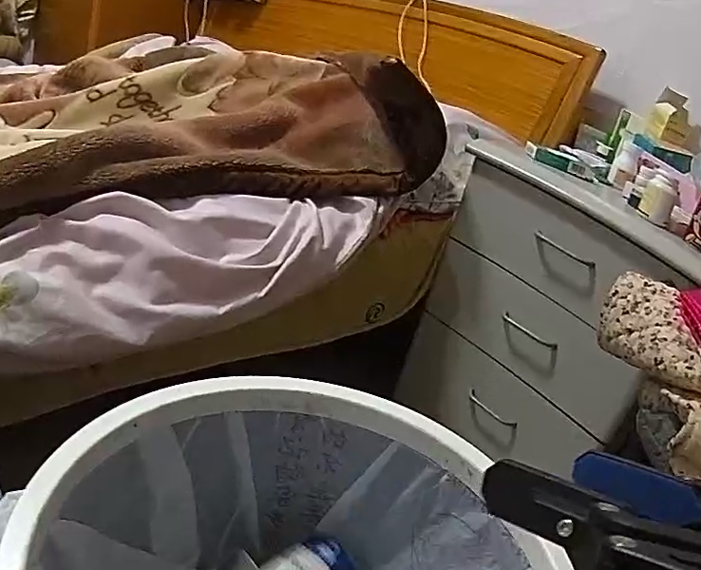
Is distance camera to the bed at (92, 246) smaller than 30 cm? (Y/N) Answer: N
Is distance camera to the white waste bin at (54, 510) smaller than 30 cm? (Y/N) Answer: Y
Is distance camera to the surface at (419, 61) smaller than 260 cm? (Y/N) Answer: Y
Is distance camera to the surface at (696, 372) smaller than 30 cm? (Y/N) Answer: N
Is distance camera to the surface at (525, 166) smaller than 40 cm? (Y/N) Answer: N
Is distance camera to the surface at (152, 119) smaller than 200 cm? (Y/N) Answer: Y
